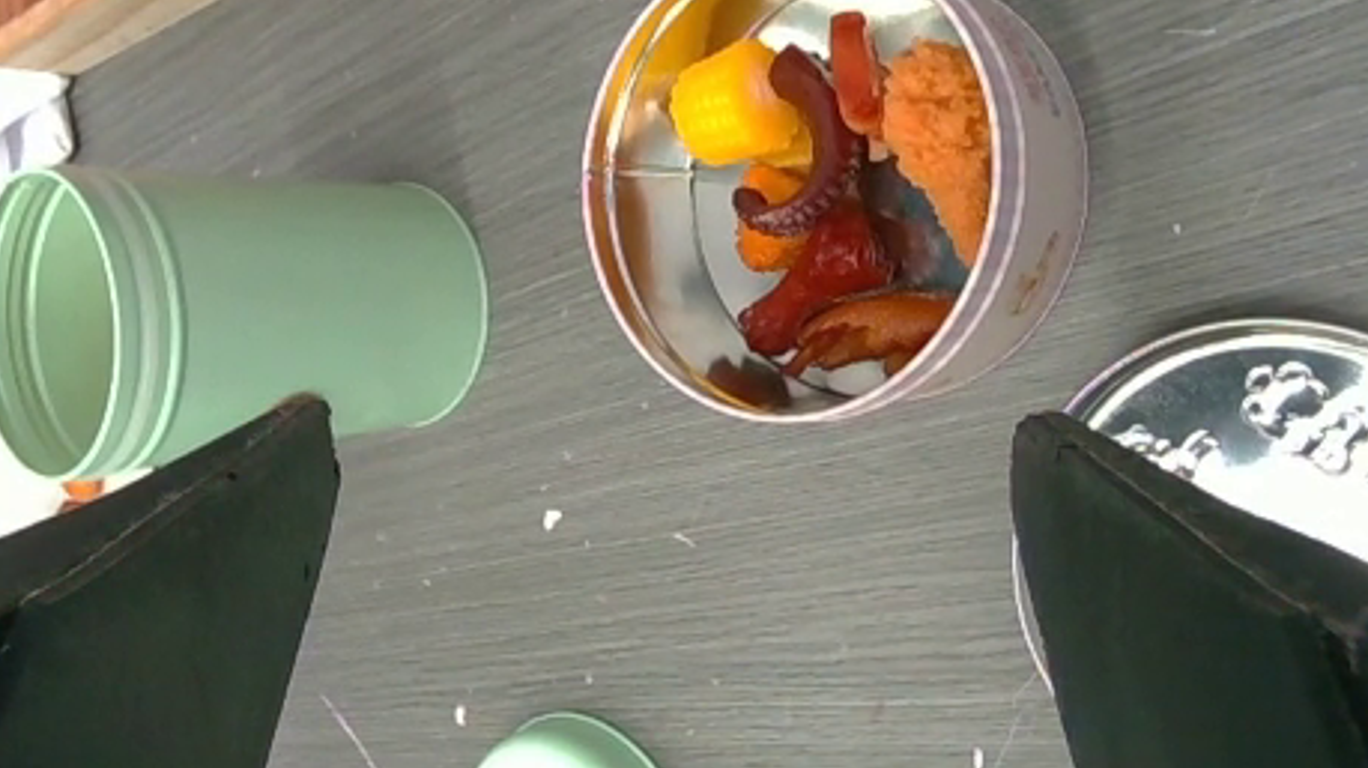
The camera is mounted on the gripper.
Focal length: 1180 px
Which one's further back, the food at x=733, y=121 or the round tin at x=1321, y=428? Comparing how far the food at x=733, y=121 and the round tin at x=1321, y=428 are from the camera, the farther is the food.
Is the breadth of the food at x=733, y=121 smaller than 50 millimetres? Yes.
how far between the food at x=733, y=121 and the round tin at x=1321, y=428 The food at x=733, y=121 and the round tin at x=1321, y=428 sit about 18.5 centimetres from each other.
